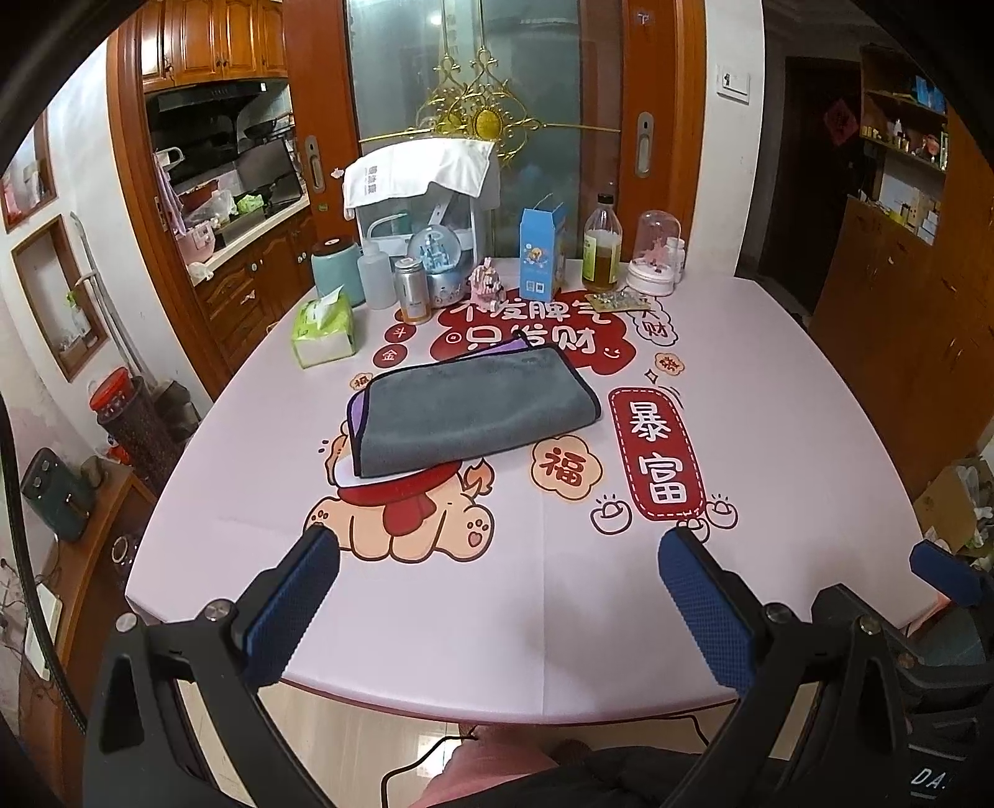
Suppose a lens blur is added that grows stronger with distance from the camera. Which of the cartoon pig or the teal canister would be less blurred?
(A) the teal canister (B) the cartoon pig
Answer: (B)
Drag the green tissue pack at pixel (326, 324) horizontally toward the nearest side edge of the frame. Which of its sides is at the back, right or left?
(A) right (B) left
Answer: (A)
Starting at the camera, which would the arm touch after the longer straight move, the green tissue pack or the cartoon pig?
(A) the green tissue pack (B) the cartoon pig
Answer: (A)
